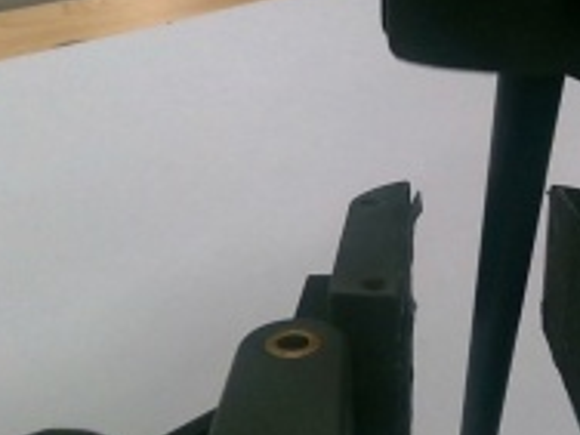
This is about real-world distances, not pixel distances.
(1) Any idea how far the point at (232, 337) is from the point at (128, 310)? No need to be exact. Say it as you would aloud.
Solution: four centimetres
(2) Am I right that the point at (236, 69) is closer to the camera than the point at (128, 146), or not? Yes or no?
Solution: no
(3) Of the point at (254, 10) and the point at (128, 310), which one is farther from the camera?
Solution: the point at (254, 10)
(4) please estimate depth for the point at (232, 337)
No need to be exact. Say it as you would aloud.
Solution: twenty-six centimetres
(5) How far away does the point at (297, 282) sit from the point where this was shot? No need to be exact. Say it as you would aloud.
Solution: twenty-nine centimetres
